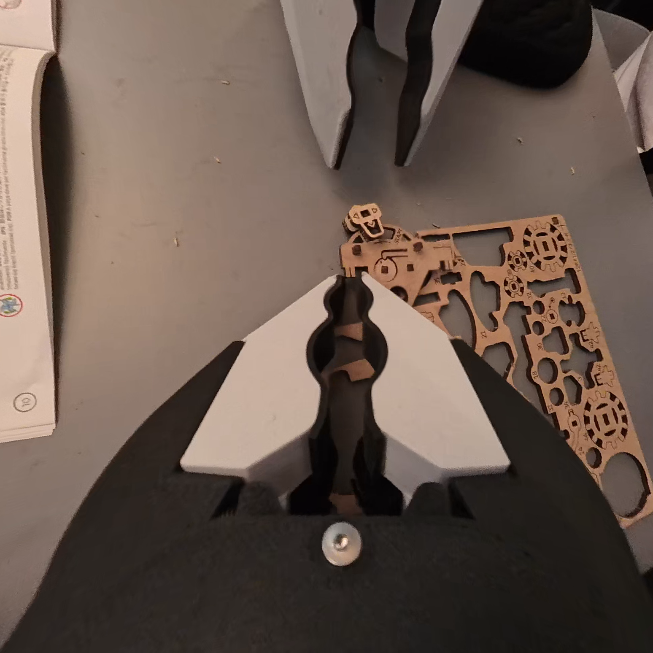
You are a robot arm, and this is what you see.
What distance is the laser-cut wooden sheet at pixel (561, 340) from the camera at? It's about 17.6 cm away.
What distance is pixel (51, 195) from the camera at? It's about 13.6 cm away.
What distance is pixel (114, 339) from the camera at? It's about 13.5 cm away.
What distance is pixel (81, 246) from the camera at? It's about 13.6 cm away.
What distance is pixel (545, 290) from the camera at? It's about 17.9 cm away.
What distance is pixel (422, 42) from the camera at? It's about 12.2 cm away.
